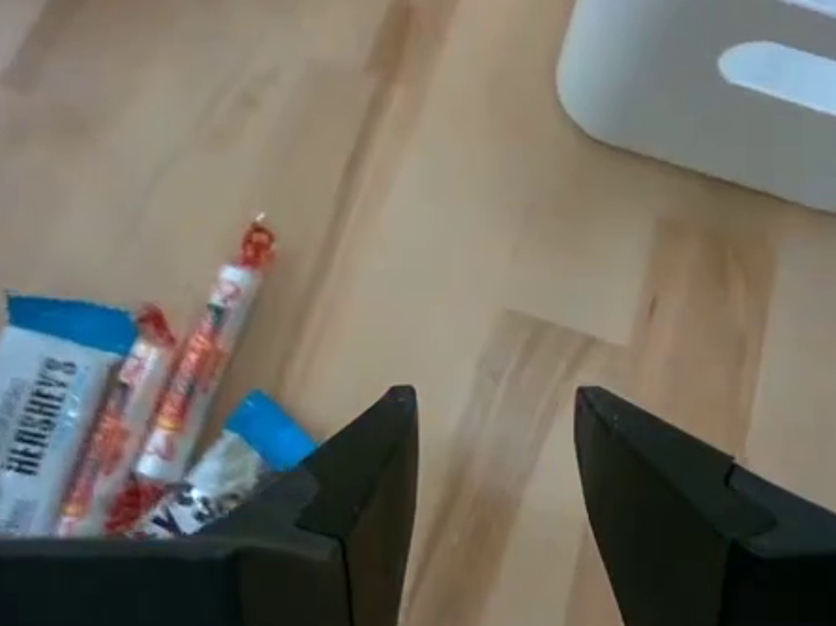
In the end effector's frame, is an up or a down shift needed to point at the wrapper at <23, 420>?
down
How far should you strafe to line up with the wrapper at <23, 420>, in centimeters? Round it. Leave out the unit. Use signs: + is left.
12
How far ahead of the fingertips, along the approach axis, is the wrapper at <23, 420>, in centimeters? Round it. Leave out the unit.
4
